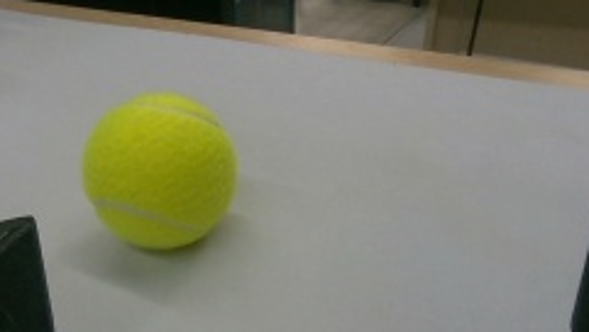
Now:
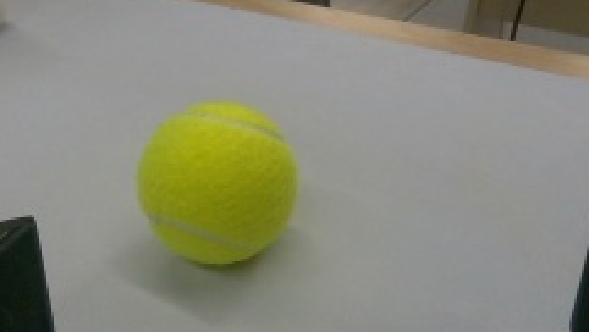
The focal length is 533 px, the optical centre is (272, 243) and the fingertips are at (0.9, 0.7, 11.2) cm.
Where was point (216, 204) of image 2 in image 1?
[155, 183]
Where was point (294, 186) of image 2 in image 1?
[232, 168]
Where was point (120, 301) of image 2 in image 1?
[68, 286]
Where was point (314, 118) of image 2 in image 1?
[261, 122]
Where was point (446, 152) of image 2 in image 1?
[387, 146]
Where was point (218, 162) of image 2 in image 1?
[155, 143]
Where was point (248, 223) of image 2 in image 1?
[186, 201]
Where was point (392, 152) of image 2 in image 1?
[335, 148]
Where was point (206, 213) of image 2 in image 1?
[145, 192]
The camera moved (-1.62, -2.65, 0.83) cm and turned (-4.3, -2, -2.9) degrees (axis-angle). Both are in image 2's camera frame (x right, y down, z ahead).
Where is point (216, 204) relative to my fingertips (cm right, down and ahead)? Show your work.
Same point in image 1: (155, 183)
Lens distortion: small
Corrected for the turn = (155, 183) rotated by (4.3, 2, 2.9) degrees = (177, 137)
Disparity in y = 137 − 204 = -67 px
Pixels from centre = 137 − 243 = -106 px
Depth = (focal length × move down − pixels from centre × move ahead) ÷ disparity = (533 × (-2.65) − (-106) × 0.83) ÷ (-67) = (-1412.45 − (-87.98)) ÷ (-67) = -1324.47 ÷ (-67) = 19.8 cm
Right of the camera = (x − centre x) × depth ÷ focal length = (216 − 272) × 19.8 ÷ 533 = -2.1 cm
Down from the camera = (y − centre y) × depth ÷ focal length = (204 − 243) × 19.8 ÷ 533 = -1.4 cm
Offset = (right, down, depth) − fingertips = (-2.1, -1.4, 19.8) − (0.9, 0.7, 11.2) = (-3.0, -2.1, 8.6) cm
Between the fingers? no
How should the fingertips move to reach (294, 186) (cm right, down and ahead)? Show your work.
Same point in image 1: (232, 168)
Lens distortion: small
Corrected for the turn = (232, 168) rotated by (4.3, 2, 2.9) degrees = (255, 125)
Disparity in y = 125 − 186 = -61 px
Pixels from centre = 125 − 243 = -118 px
Depth = (focal length × move down − pixels from centre × move ahead) ÷ disparity = (533 × (-2.65) − (-118) × 0.83) ÷ (-61) = (-1412.45 − (-97.94)) ÷ (-61) = -1314.51 ÷ (-61) = 21.5 cm
Right of the camera = (x − centre x) × depth ÷ focal length = (294 − 272) × 21.5 ÷ 533 = 0.9 cm
Down from the camera = (y − centre y) × depth ÷ focal length = (186 − 243) × 21.5 ÷ 533 = -2.3 cm
Offset = (right, down, depth) − fingertips = (0.9, -2.3, 21.5) − (0.9, 0.7, 11.2) = (0.0, -3.0, 10.3) cm
Between the fingers? no
